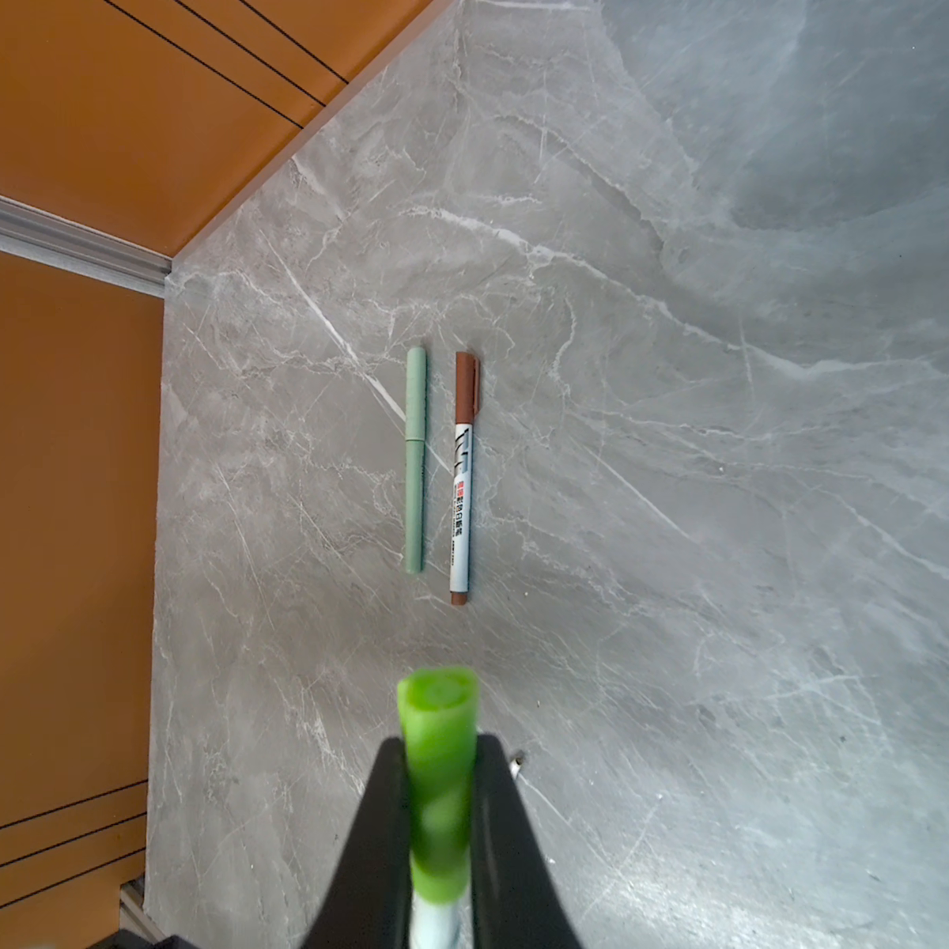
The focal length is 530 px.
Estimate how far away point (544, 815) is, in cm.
27.2
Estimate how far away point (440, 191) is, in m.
0.36
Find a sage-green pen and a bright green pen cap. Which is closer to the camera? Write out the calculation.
Sage-green pen: pixel (415, 353), depth ≈ 34.9 cm
Bright green pen cap: pixel (436, 693), depth ≈ 8.2 cm
Depths: 8.2 < 34.9
Closer: bright green pen cap
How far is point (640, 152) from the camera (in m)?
0.27
